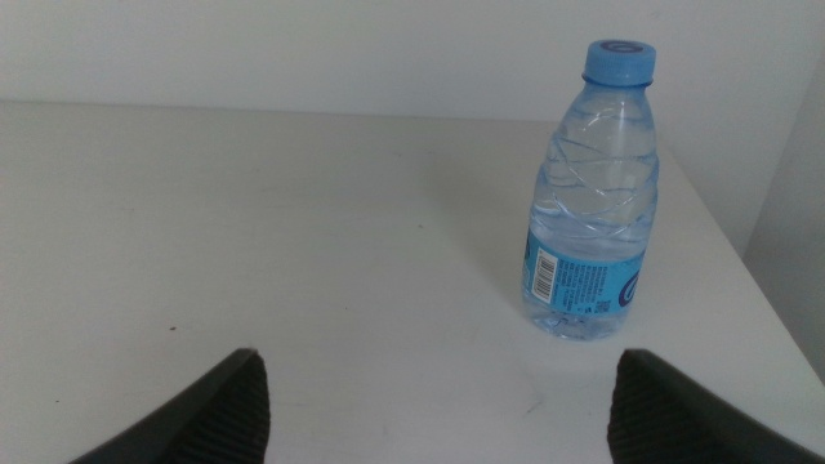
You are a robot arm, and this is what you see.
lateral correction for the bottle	Right.
